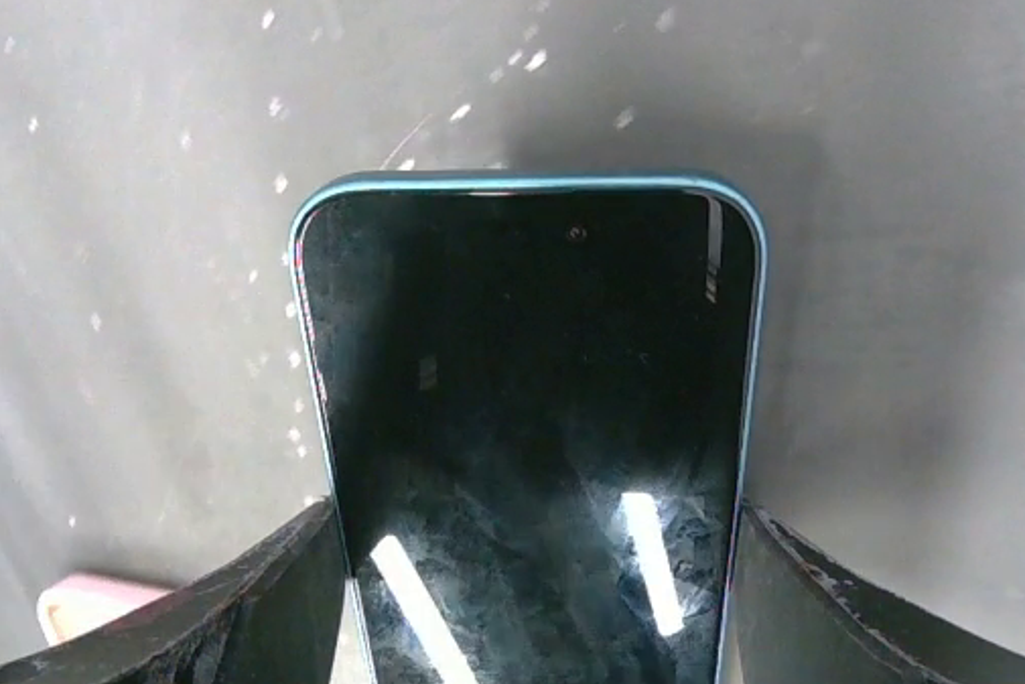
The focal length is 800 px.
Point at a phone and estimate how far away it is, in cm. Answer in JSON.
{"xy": [530, 344], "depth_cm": 12.2}
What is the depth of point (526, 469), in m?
0.133
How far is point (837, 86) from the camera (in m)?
0.115
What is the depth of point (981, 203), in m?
0.114
